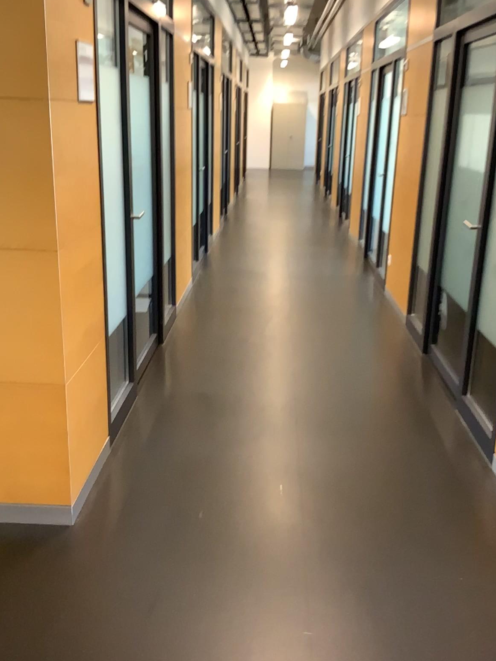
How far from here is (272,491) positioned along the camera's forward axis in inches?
116

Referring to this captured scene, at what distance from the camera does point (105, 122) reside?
3.25m

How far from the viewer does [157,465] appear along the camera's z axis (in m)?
3.15

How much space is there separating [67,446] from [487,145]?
2.29 meters

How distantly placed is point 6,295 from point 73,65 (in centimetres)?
85

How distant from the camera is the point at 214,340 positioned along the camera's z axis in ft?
15.3

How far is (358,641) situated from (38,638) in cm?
97

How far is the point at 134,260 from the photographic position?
12.2 feet

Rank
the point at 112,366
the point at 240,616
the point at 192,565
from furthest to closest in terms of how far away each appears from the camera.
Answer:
the point at 112,366 > the point at 192,565 > the point at 240,616

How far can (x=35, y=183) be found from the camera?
230 cm

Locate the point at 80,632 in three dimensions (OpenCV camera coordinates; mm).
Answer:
(-515, 927, 2143)

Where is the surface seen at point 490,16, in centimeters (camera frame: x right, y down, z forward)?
(121, -156, 334)

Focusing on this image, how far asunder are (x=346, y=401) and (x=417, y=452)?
63cm

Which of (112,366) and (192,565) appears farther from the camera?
(112,366)

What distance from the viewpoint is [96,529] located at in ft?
8.70

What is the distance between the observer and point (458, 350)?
12.1ft

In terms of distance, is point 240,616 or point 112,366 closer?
point 240,616

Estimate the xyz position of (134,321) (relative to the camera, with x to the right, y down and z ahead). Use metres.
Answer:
(-0.63, -0.05, 3.83)

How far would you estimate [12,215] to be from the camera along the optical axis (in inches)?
91.6

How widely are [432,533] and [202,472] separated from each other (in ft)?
3.37

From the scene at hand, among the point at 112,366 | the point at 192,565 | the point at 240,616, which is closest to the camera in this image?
the point at 240,616

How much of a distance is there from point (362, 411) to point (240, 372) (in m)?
0.82

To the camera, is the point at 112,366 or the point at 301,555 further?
the point at 112,366
